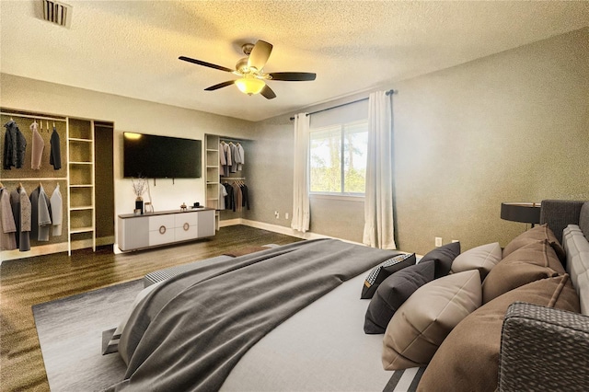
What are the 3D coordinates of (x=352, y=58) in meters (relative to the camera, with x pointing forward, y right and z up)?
(3.10, 0.67, 1.57)

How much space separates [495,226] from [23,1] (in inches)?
192

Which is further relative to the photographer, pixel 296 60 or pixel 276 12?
pixel 296 60

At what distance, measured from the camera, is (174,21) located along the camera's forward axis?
2.41m

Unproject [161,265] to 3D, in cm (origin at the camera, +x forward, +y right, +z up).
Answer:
(353, -173, -90)

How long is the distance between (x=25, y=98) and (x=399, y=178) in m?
5.20

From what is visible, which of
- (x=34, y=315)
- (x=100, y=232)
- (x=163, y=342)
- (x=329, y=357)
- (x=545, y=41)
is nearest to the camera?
(x=329, y=357)

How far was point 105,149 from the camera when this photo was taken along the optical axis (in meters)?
4.70

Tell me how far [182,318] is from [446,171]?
3.36 meters

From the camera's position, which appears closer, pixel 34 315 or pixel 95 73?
pixel 34 315

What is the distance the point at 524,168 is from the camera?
2846mm

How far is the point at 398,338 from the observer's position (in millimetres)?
848

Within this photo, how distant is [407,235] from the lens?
379 centimetres

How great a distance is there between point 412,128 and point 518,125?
1.13 metres

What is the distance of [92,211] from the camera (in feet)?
14.2

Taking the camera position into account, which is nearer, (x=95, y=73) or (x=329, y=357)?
(x=329, y=357)

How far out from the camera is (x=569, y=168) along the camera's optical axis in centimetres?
261

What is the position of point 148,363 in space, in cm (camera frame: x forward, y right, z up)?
(115, -62, -71)

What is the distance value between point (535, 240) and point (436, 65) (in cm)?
277

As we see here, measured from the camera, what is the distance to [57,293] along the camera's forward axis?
262 cm

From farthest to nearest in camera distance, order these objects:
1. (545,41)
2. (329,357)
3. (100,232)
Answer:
(100,232)
(545,41)
(329,357)

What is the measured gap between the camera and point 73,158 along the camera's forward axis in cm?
430

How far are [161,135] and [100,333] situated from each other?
3.67 meters
